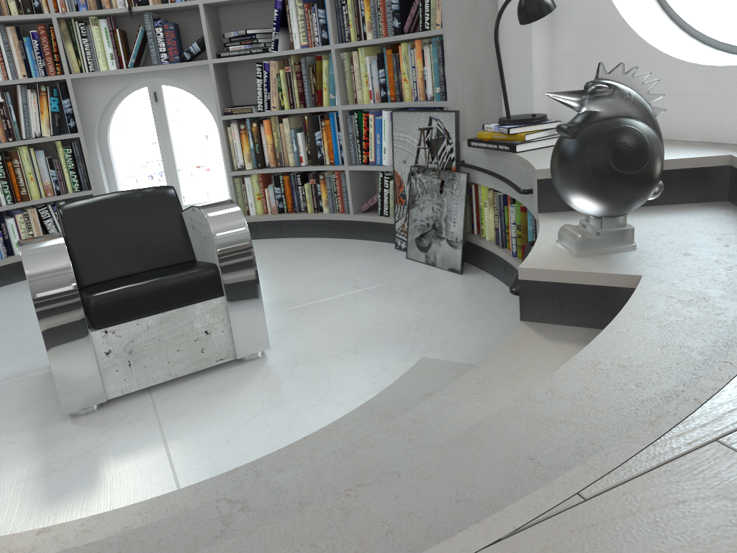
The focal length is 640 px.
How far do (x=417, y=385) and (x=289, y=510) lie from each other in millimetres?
832

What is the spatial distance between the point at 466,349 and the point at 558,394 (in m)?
1.40

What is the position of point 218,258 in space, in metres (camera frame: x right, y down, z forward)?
(-0.59, 0.00, 2.53)

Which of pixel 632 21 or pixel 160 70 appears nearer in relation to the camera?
pixel 632 21

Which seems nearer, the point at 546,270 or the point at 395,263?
the point at 546,270

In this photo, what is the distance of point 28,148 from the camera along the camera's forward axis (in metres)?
4.21

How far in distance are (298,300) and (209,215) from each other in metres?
0.92

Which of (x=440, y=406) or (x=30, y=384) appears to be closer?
(x=440, y=406)

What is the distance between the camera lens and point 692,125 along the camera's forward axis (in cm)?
268

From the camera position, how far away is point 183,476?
1961mm

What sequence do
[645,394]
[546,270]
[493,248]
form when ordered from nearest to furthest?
[645,394], [546,270], [493,248]

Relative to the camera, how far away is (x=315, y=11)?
13.4 feet

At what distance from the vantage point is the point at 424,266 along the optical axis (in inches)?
145

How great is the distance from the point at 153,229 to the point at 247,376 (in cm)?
81

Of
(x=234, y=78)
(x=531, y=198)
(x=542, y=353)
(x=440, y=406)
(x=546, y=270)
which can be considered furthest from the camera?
(x=234, y=78)

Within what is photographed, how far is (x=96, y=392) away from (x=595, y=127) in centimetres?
196

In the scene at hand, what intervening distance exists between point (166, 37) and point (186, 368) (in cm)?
267

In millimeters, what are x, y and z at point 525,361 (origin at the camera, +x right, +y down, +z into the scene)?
(418, 279, 1704)

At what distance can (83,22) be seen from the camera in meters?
4.23

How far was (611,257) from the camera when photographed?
191 cm

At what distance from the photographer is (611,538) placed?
61 centimetres

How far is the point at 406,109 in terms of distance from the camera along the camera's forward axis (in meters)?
3.88

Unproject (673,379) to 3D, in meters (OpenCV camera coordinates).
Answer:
(0.58, 0.23, 1.21)
